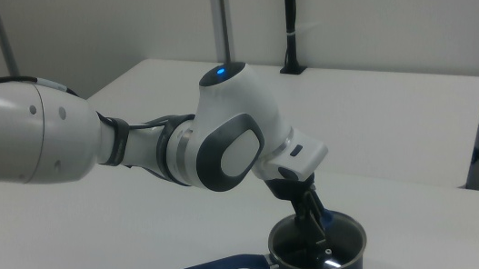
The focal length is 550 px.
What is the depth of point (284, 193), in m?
0.847
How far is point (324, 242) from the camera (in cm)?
88.9
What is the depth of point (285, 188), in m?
0.841
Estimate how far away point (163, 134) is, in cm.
78.5
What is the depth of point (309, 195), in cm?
87.6
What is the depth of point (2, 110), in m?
0.545
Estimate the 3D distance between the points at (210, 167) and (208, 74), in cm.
13.6
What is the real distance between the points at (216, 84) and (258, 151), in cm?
10.6
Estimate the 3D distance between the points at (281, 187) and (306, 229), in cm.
7.6
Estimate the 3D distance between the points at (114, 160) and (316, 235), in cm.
33.6
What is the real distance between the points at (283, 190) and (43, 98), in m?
0.402
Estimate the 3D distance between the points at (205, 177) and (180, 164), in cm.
4.5
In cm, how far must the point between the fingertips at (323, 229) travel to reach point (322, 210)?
4.1
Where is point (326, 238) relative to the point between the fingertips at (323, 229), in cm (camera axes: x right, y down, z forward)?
-0.4, 1.1, -5.1
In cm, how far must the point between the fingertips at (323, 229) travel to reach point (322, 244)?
5.7
